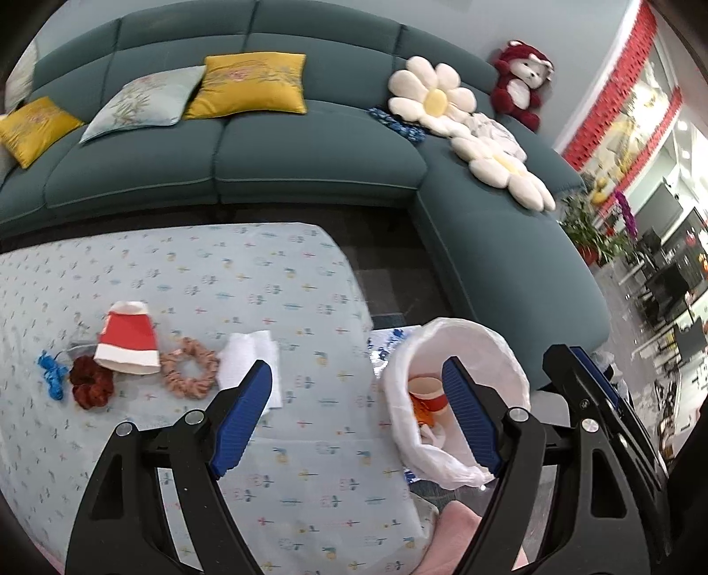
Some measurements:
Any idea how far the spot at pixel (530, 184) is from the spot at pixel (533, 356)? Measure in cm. about 64.7 centimeters
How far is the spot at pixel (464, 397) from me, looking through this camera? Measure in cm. about 8.9 centimeters
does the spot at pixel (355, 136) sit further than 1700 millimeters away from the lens no
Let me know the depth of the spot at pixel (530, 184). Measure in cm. about 80.0 centimeters
